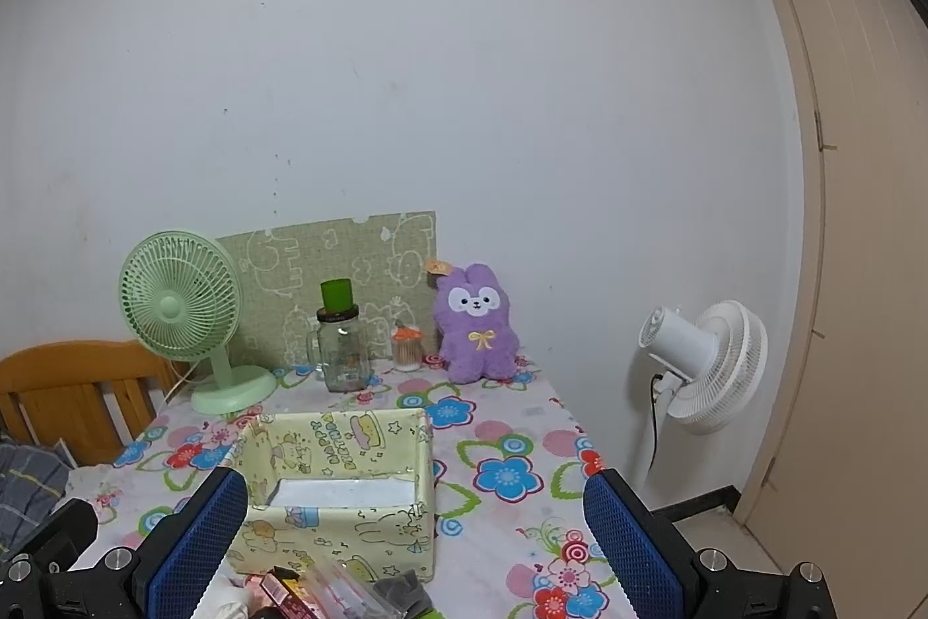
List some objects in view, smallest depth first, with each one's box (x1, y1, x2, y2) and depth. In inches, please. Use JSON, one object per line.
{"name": "yellow storage box", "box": [225, 409, 435, 581], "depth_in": 17.1}
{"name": "green desk fan", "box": [119, 231, 277, 415], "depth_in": 20.6}
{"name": "white fan", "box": [637, 301, 767, 468], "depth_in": 24.7}
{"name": "glass mason jar mug", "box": [306, 305, 371, 392], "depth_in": 25.9}
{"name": "purple plush toy", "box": [433, 264, 519, 384], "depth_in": 27.0}

